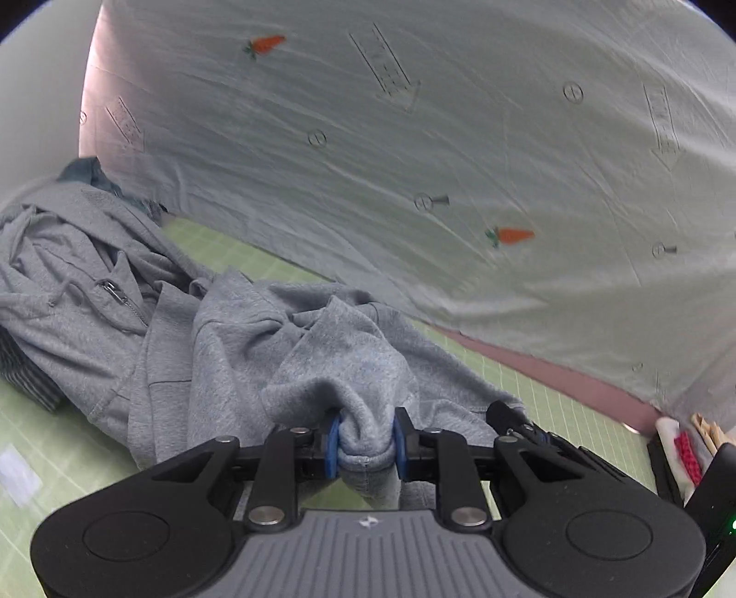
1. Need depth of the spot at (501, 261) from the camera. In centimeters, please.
50.8
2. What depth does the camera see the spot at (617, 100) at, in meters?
0.300
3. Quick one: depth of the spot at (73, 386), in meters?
0.172
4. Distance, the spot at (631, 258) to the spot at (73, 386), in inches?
28.2
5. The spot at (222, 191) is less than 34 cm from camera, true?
No.
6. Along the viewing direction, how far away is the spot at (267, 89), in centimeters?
41.9
